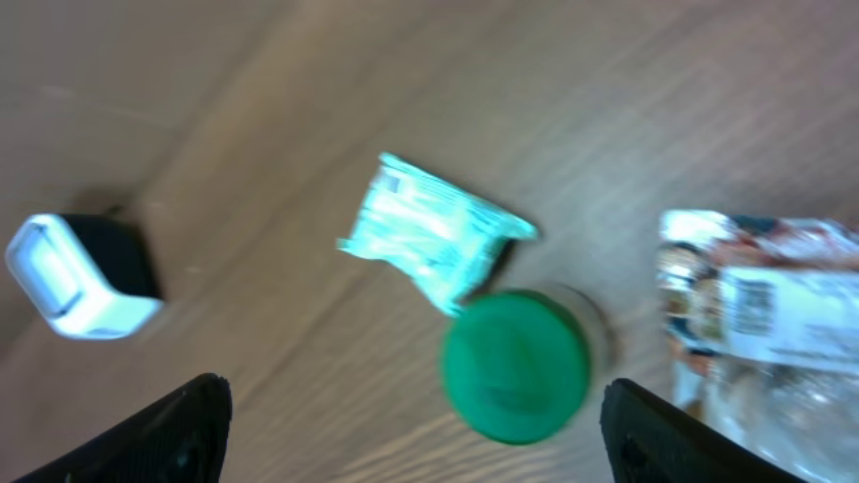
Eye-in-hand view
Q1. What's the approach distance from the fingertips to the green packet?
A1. roughly 18.5 cm

